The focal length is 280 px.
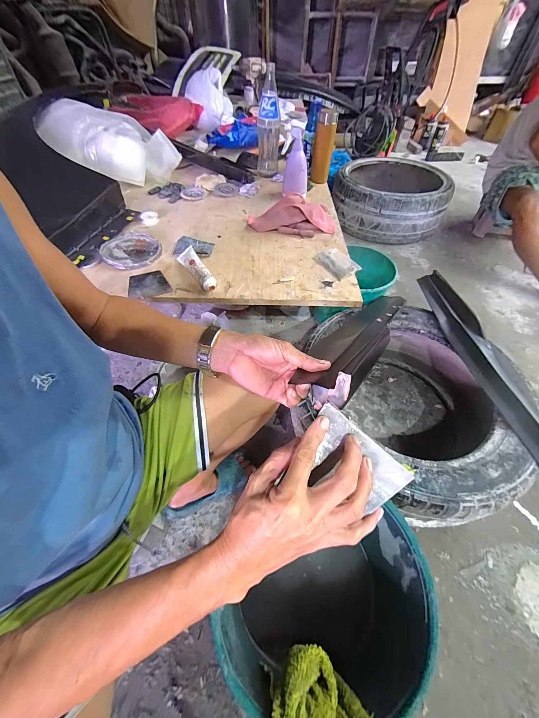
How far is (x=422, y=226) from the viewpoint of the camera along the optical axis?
1.43 meters

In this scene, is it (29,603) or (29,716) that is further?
(29,603)

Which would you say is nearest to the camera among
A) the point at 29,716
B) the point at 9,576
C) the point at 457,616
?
the point at 29,716

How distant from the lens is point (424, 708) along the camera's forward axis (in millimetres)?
515

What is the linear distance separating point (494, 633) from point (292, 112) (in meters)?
2.31

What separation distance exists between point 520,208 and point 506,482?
1279mm

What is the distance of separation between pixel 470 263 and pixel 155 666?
1.90m

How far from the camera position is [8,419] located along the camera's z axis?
0.23 meters

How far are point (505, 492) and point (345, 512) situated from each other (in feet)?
1.72

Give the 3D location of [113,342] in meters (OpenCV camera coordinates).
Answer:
(-0.216, -0.023, 0.384)

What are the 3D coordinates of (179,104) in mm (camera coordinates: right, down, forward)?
(-428, -1213, 1318)

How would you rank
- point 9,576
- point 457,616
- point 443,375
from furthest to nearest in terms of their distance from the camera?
1. point 443,375
2. point 457,616
3. point 9,576

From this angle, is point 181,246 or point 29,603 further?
point 181,246

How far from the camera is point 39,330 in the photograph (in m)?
0.26

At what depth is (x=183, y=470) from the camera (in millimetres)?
523

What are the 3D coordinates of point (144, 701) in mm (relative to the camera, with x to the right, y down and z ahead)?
(-236, 644, 521)

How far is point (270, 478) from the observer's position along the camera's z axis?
260 millimetres

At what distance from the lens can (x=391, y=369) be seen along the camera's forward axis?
1.01 m

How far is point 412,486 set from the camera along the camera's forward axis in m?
0.55

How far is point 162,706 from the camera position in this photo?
0.52 meters

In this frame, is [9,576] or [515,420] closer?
[9,576]

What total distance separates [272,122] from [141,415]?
40.88 inches

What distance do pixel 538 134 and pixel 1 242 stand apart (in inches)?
72.60
